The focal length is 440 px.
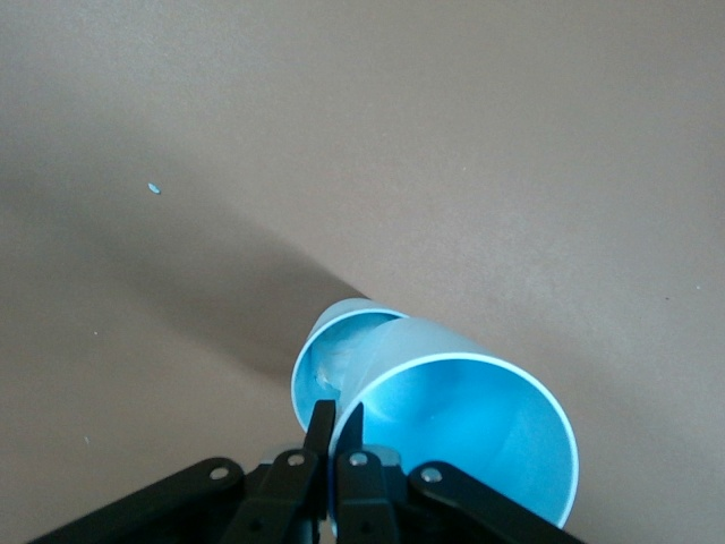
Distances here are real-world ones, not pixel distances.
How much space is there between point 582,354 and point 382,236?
0.165 meters

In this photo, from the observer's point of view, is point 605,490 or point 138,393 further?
point 605,490

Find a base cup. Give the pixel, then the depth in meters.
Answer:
[327,368], 0.268 meters

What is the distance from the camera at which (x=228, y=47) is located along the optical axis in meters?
0.254

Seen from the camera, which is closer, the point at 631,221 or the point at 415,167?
the point at 415,167

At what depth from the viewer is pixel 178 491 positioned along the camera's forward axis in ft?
0.336

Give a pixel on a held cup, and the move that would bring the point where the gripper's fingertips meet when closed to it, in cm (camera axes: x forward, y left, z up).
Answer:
(470,431), offset (2.4, -5.5, -0.4)

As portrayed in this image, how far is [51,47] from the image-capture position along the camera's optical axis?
243 millimetres

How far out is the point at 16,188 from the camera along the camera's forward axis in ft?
0.823

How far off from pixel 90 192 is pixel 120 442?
0.157 metres

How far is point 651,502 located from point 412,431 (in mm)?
249

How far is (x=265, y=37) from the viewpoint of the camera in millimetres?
255

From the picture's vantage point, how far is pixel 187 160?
259 mm

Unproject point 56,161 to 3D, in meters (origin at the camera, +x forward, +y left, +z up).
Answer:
(0.251, 0.179, 0.067)

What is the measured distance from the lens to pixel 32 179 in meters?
0.251

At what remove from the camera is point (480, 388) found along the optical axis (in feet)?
0.628

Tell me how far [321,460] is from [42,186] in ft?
0.790

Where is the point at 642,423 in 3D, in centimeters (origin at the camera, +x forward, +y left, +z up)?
(31.9, -20.3, -10.7)
